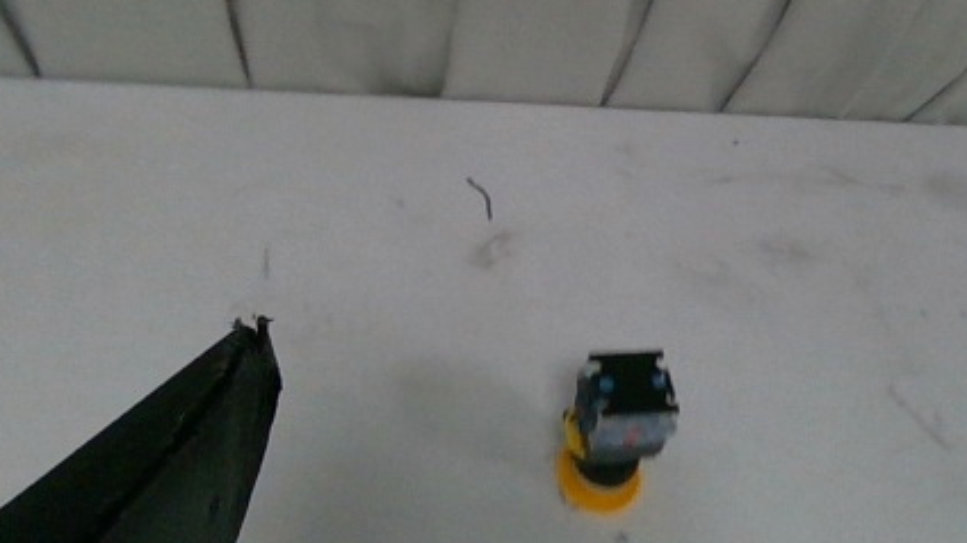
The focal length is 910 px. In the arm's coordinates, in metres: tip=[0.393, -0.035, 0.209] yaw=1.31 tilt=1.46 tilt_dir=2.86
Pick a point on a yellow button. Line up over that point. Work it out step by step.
Yellow button: pixel (619, 434)
Spot straight below the gripper: below the image
Gap right in the image ~ 0.056 m
Gap up in the image ~ 0.151 m
Image right, in the arm's axes = (cos(yaw), sin(yaw)) = (cos(1.31), sin(1.31)) = (0.258, 0.966)
Image up, in the arm's axes = (-sin(yaw), cos(yaw)) = (-0.966, 0.258)
Move = gap right * image right + gap up * image up = 0.056 * (0.258, 0.966) + 0.151 * (-0.966, 0.258) = (-0.131, 0.093) m
Target = tip + move = (0.393, -0.035) + (-0.131, 0.093) = (0.262, 0.058) m
Length of the move = sqrt((-0.131)**2 + 0.093**2) = 0.161 m
Already lined up (within 0.02 m)? 0.161 >= 0.02, so no
